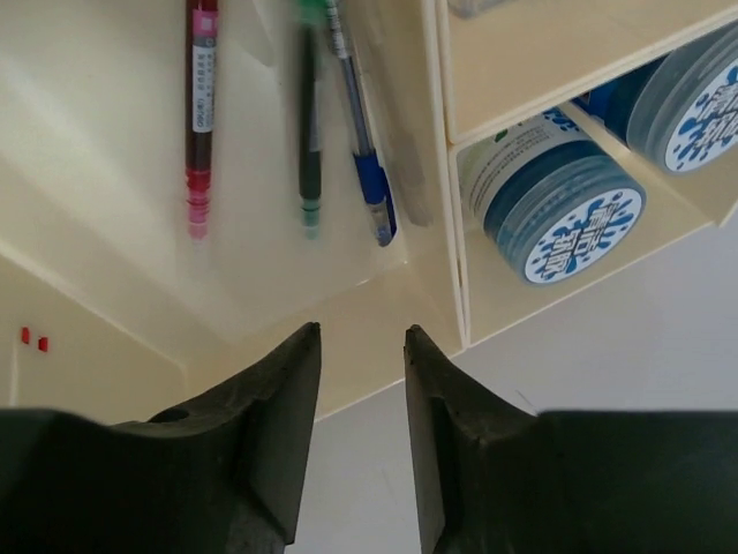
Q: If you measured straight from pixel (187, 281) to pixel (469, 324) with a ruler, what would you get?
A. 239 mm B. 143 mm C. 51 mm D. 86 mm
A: B
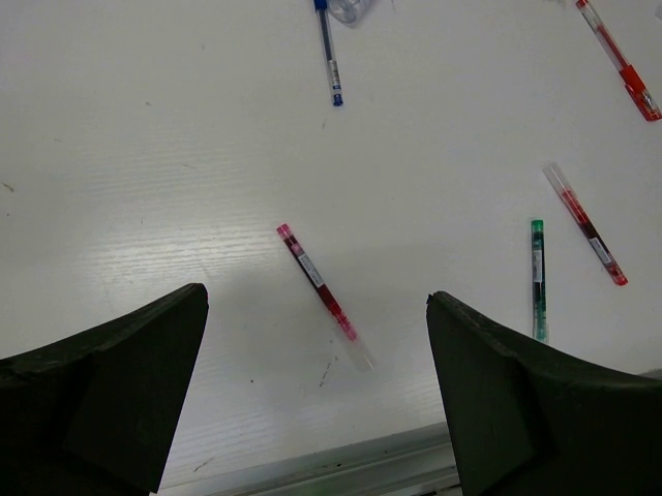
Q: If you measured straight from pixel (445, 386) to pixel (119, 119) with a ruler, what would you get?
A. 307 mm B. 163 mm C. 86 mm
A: A
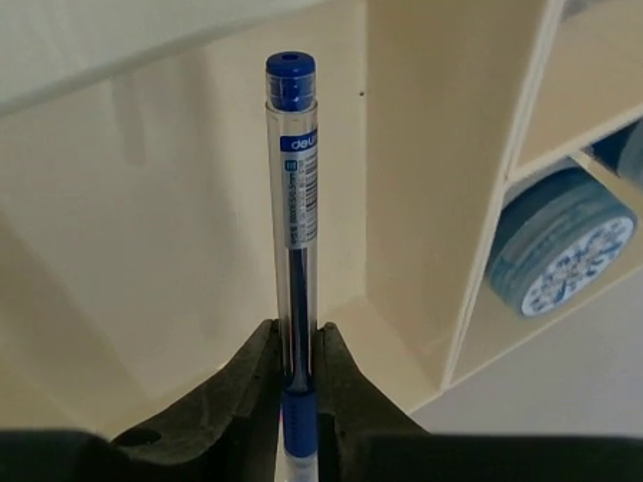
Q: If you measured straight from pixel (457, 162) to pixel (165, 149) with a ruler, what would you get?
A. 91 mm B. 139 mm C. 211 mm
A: A
